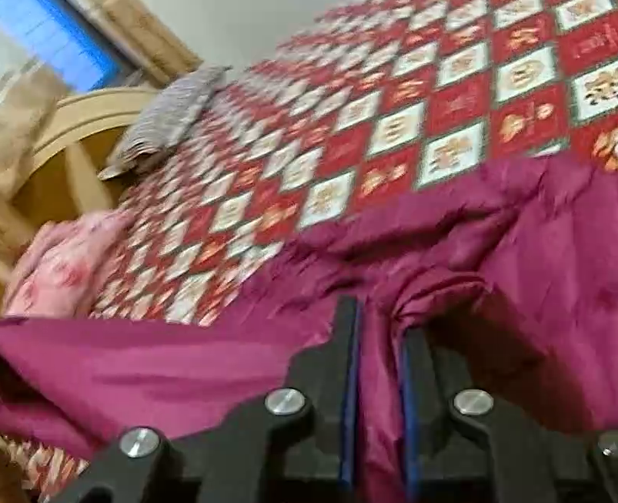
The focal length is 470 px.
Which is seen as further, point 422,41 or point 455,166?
point 422,41

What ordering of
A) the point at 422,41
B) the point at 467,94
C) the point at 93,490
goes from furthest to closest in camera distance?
the point at 422,41 > the point at 467,94 > the point at 93,490

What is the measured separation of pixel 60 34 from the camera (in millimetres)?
1781

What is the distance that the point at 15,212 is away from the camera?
4.261 feet

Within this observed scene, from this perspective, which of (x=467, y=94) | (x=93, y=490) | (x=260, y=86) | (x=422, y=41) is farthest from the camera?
(x=260, y=86)

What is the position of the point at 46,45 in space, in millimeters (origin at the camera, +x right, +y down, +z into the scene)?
(-1188, -845, 1718)

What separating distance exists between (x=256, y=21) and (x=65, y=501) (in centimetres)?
246.1

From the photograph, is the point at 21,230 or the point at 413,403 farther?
the point at 21,230

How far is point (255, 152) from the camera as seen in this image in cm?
91.7

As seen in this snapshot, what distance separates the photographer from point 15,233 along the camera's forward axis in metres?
1.27

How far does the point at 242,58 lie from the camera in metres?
1.76

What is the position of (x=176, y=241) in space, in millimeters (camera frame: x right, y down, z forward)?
(-255, -15, 891)

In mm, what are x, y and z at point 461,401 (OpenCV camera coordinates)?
(26, 27, 79)

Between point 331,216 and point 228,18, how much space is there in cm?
205.4

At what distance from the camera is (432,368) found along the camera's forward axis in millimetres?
91

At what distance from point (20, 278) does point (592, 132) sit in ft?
4.40

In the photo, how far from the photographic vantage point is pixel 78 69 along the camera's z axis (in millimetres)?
1851

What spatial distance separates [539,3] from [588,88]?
0.853 feet

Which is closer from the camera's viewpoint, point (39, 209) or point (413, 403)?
point (413, 403)

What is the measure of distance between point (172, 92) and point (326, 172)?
116.5cm

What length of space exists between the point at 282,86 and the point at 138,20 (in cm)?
114.1

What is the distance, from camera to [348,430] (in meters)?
0.08

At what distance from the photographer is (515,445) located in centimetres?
6.6
